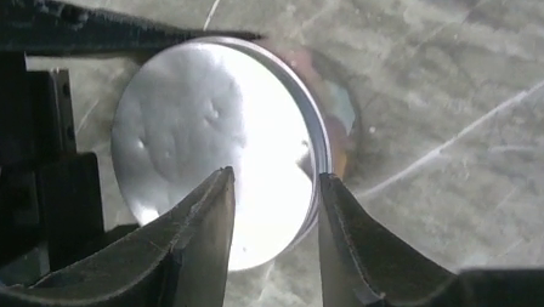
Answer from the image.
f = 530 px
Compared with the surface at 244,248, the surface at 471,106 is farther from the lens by 30 millimeters.
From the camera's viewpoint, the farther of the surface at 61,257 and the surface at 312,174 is the surface at 61,257.
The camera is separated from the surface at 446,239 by 238 millimeters.
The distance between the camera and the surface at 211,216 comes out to 112 millimeters.
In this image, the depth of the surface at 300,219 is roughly 176 millimeters.
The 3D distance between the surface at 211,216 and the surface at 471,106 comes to 146 millimeters.
